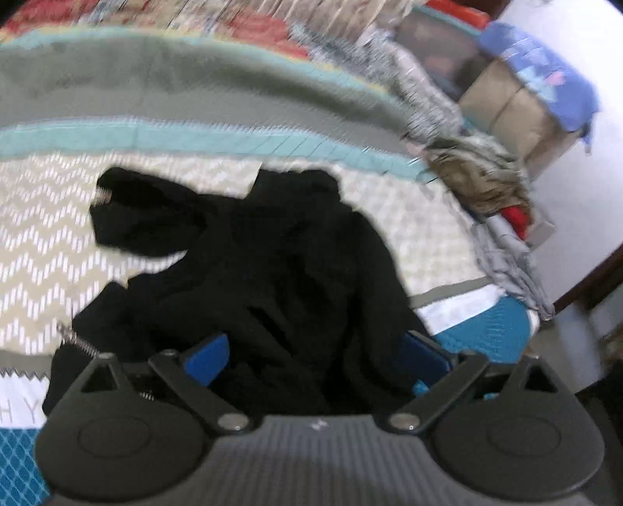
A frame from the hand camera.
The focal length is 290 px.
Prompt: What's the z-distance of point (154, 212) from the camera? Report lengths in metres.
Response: Around 0.25 m.

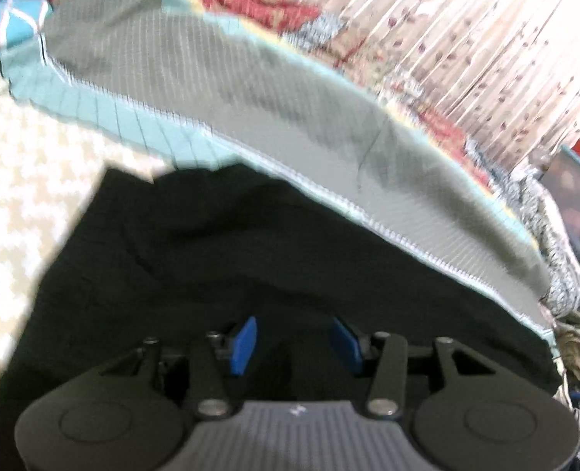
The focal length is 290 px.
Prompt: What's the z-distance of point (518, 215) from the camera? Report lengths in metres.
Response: Around 0.77 m.

